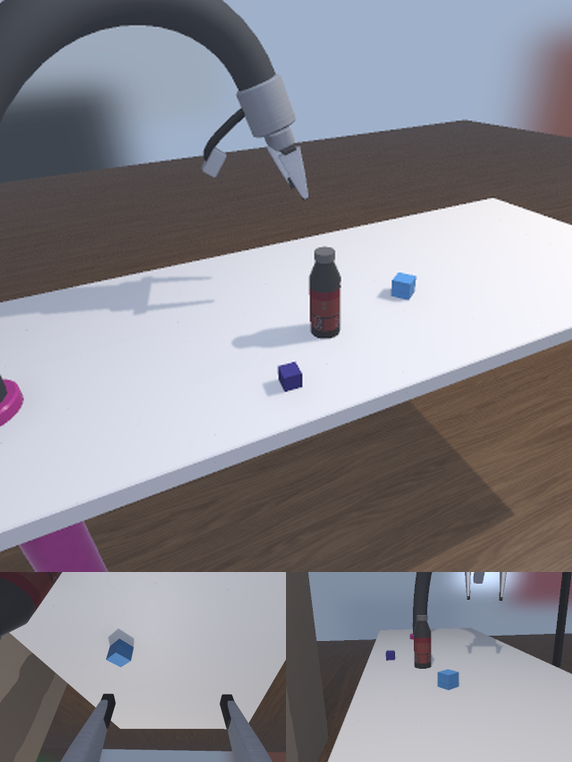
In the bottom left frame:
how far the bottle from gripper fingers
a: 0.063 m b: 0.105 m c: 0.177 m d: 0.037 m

c

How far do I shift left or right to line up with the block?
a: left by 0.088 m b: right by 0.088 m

a

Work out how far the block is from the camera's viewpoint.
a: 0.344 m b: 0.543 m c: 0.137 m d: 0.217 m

a

